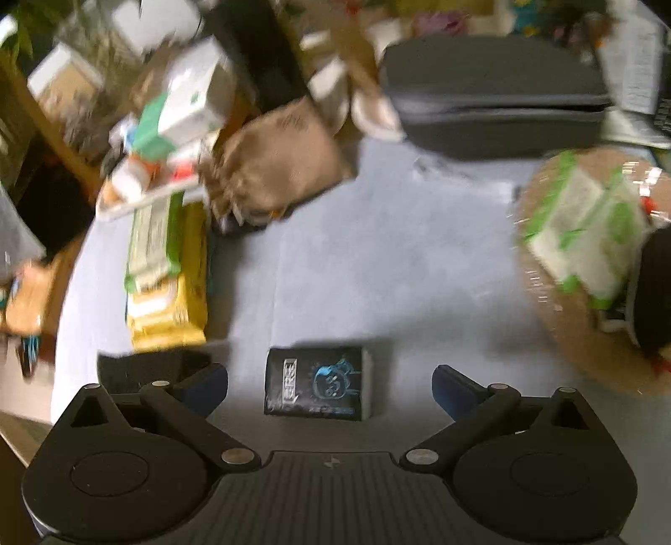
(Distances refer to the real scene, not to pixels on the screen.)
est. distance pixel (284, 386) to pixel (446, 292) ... 13.5 centimeters
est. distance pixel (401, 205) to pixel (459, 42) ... 18.7 centimeters
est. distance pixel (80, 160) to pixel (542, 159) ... 90.6 centimeters
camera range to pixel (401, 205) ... 25.8 centimeters
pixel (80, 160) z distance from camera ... 54.6 centimeters
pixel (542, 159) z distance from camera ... 21.9 centimeters
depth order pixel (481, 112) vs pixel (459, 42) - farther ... Pixel (459, 42)
